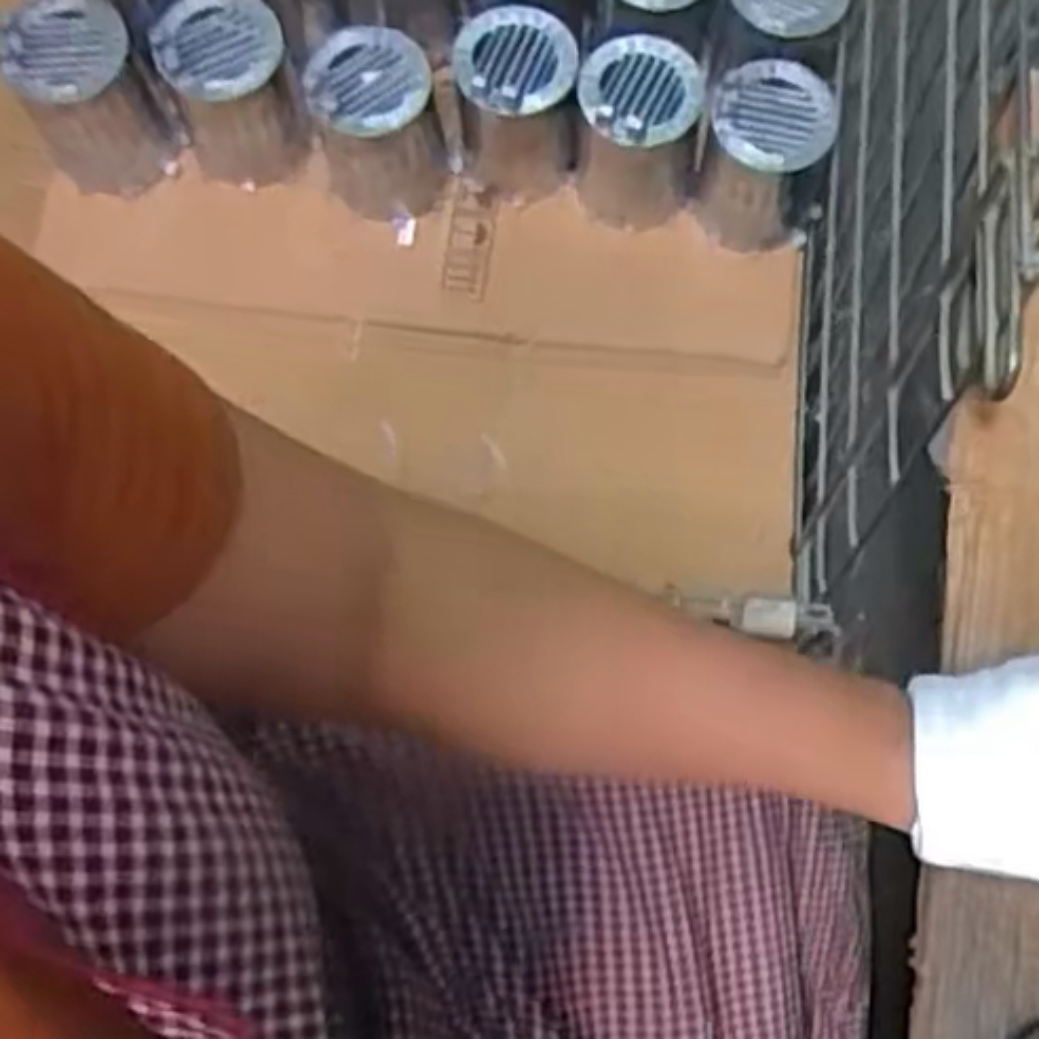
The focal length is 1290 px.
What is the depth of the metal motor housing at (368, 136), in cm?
95.5
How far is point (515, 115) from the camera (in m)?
0.914
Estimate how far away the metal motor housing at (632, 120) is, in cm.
95.0
